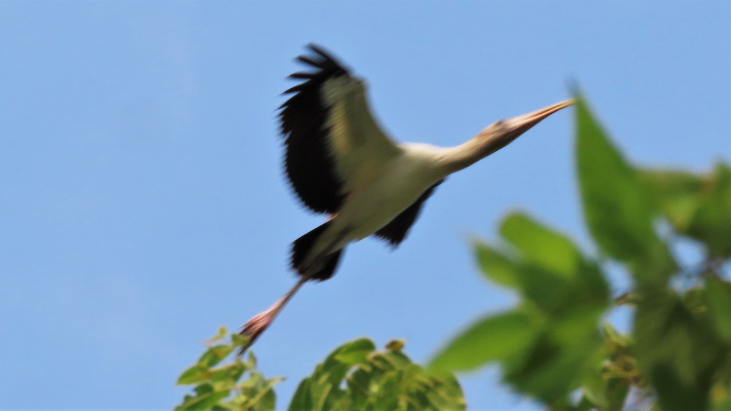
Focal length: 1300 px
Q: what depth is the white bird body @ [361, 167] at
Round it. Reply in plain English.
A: It's about 3.3 m away.
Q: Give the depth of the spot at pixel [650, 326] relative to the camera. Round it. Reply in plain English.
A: The depth is 1.5 m.
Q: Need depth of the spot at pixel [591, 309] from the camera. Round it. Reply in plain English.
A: Roughly 1.5 m.
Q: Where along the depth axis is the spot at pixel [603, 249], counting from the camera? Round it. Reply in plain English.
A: Roughly 1.5 m.
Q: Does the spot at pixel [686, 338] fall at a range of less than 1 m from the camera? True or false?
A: False.
